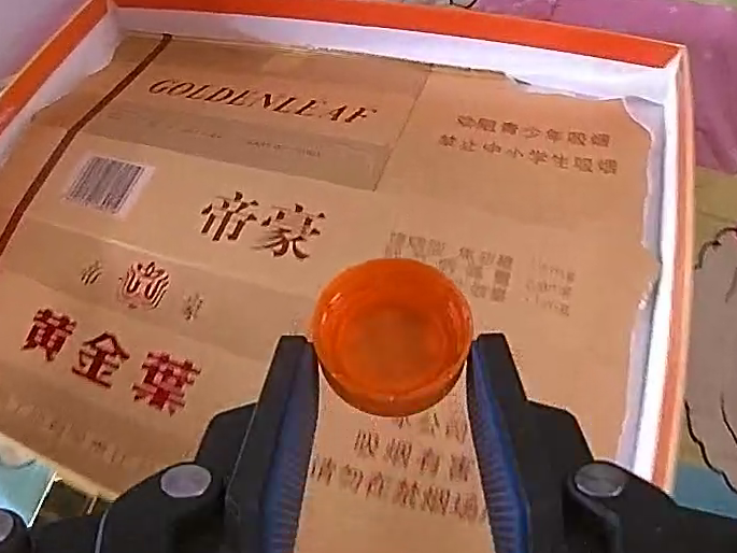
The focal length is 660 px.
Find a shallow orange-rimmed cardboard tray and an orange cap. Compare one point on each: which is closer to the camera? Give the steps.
Shallow orange-rimmed cardboard tray: at (393, 128), depth ≈ 27.9 cm
Orange cap: at (393, 327), depth ≈ 12.2 cm
Depths: 12.2 < 27.9
Answer: orange cap
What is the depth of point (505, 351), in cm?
11.4
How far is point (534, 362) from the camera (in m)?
0.204
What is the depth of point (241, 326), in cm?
21.9
